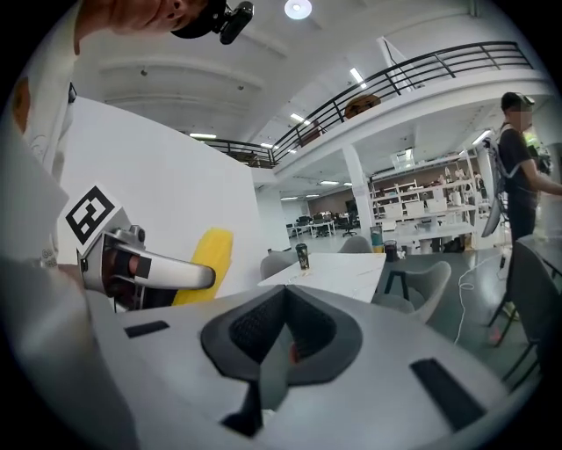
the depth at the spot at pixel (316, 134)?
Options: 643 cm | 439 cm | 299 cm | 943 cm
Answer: 299 cm
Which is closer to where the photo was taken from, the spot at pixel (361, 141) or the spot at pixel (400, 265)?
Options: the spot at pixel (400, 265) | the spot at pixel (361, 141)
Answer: the spot at pixel (400, 265)
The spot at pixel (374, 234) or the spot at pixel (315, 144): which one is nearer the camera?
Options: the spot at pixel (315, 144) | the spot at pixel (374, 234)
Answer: the spot at pixel (374, 234)
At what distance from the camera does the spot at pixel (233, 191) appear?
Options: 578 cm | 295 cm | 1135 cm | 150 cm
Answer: 150 cm
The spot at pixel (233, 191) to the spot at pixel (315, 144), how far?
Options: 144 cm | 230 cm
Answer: 230 cm
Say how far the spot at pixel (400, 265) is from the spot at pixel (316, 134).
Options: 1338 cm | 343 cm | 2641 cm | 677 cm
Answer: 343 cm
